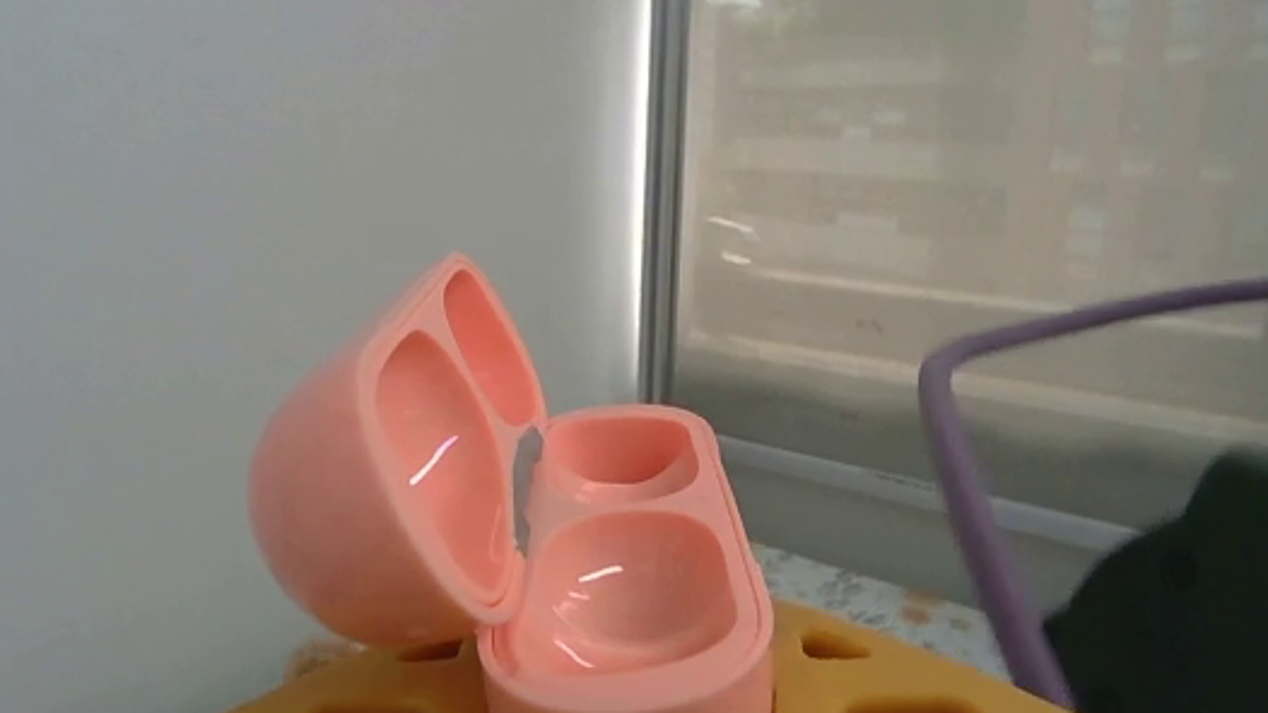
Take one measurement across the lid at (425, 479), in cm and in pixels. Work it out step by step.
Actual size ≈ 2.1 cm
Opposite edges: (323, 363), (519, 585)
Size in the image = √((519 − 323)² + (585 − 363)²) = 296 px
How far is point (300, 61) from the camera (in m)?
0.673
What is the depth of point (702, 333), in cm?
107.7
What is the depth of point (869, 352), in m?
0.974
